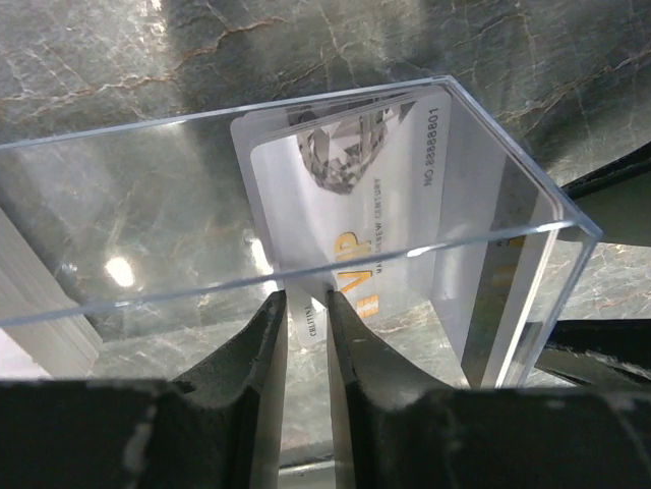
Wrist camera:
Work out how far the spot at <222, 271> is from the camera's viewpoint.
15.9 centimeters.
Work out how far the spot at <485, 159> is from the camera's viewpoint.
10.6 centimeters.
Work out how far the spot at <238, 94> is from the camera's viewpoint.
11.5 centimeters.
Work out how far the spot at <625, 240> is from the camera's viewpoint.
14.0 centimeters.
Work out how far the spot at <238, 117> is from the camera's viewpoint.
11.9 centimeters.
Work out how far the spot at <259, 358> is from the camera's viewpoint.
8.8 centimeters.
